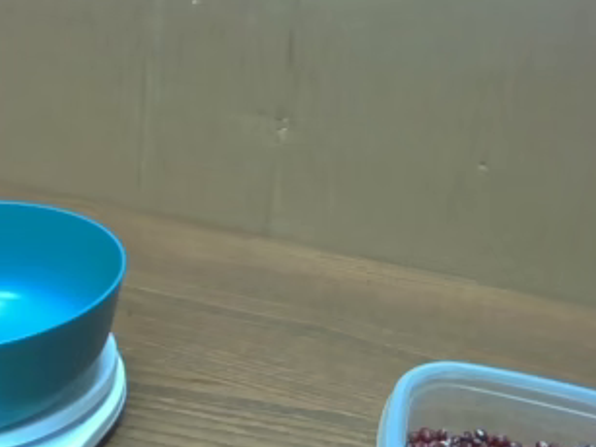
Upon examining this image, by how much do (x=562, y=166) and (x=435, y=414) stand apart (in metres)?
0.323

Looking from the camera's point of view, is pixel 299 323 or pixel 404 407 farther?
pixel 299 323

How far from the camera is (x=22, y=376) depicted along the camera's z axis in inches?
11.08

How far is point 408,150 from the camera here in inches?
23.45

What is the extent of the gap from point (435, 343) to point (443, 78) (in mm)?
234

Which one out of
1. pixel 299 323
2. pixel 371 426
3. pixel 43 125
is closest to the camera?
pixel 371 426

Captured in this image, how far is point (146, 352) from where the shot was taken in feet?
1.436

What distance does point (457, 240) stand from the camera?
61.1cm

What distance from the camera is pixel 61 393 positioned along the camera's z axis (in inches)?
12.19

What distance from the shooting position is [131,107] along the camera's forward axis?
2.128 feet

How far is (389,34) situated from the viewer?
0.569m

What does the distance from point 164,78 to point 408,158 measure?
0.830 ft

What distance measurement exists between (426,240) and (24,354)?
1.392 ft

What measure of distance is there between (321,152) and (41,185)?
12.70 inches

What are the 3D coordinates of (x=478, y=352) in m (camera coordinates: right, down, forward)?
(0.142, 0.102, 0.492)

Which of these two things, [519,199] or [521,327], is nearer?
[521,327]

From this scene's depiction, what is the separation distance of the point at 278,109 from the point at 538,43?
0.236m

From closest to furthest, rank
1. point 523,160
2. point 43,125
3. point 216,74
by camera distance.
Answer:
point 523,160 < point 216,74 < point 43,125

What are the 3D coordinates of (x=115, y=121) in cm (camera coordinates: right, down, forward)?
(-19.0, -10.5, 65.7)

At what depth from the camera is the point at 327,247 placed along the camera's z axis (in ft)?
2.114

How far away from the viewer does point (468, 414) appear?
0.337 metres

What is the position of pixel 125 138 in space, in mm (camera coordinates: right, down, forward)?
(-181, -88, 661)
